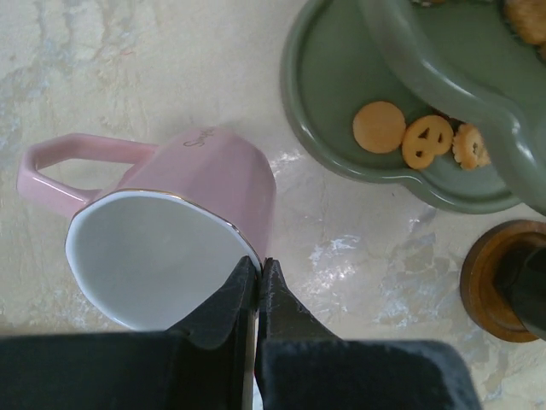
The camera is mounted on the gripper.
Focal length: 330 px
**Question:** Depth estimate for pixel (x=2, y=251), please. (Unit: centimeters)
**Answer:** ~25.4 centimetres

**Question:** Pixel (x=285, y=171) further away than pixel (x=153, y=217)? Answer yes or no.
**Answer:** yes

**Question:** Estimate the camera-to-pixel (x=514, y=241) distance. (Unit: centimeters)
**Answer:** ~28.4 centimetres

